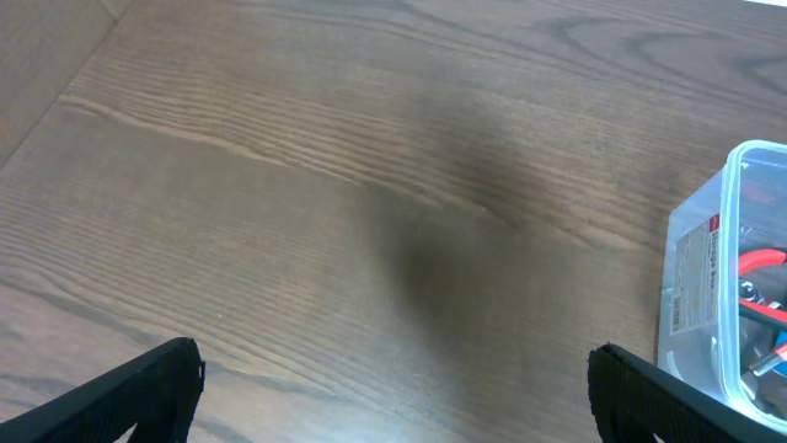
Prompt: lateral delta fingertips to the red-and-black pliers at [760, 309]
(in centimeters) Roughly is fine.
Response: right: 27 cm

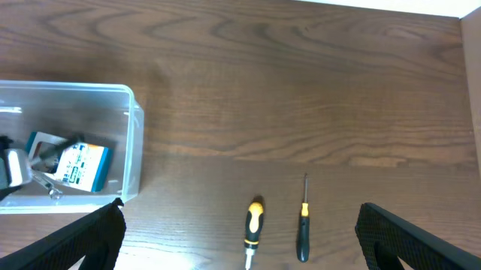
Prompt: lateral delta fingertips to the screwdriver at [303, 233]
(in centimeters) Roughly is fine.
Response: right: 11 cm

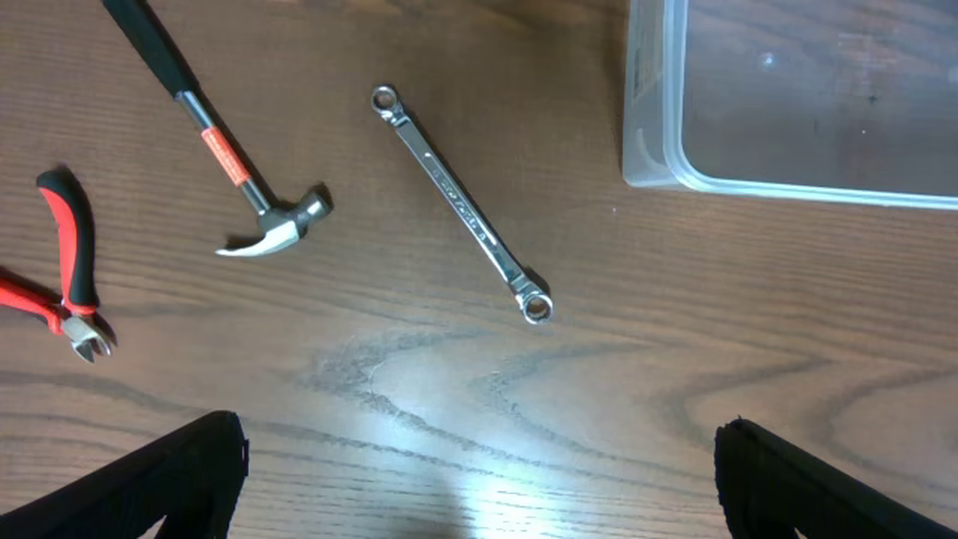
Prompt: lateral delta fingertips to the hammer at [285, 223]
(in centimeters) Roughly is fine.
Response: left: 11 cm

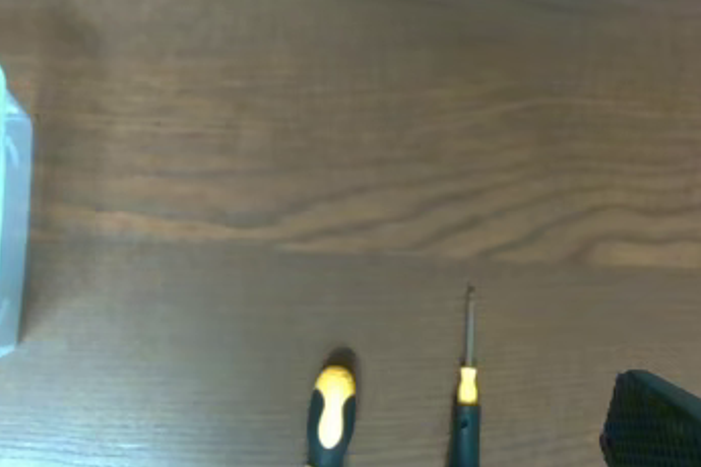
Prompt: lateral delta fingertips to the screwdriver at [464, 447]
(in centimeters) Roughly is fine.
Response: right: 12 cm

